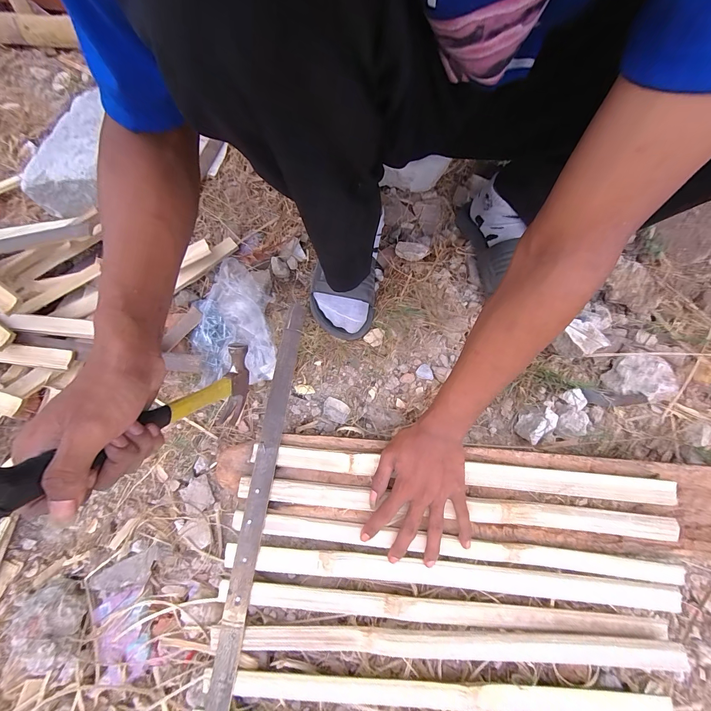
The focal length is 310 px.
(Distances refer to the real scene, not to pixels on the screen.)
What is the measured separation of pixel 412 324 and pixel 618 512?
0.356 m

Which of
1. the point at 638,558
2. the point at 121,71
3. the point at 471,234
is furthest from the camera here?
the point at 471,234

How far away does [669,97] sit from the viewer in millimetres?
166

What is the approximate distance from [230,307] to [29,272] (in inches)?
13.24

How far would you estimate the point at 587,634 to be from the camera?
36.0 cm

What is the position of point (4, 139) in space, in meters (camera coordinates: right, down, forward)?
(-0.720, -0.444, 0.645)

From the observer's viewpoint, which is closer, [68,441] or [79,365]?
[68,441]

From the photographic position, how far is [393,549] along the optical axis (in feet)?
1.242

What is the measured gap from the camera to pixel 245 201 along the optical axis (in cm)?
60.1

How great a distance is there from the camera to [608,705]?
0.357m

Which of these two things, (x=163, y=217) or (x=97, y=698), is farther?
(x=97, y=698)

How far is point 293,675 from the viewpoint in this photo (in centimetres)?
37.4

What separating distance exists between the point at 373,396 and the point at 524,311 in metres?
0.272

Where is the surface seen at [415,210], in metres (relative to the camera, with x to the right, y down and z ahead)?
(0.113, -0.274, 0.594)

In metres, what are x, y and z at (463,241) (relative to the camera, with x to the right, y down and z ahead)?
(0.198, -0.208, 0.575)

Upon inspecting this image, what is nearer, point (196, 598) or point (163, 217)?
point (163, 217)

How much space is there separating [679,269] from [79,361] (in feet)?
3.286

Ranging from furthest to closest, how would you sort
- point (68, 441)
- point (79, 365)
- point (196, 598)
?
point (79, 365) > point (196, 598) > point (68, 441)

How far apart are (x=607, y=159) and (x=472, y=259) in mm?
365

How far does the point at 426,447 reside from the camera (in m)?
0.372

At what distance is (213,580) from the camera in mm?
426

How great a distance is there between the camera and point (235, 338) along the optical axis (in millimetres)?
488

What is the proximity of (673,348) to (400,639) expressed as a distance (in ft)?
1.895
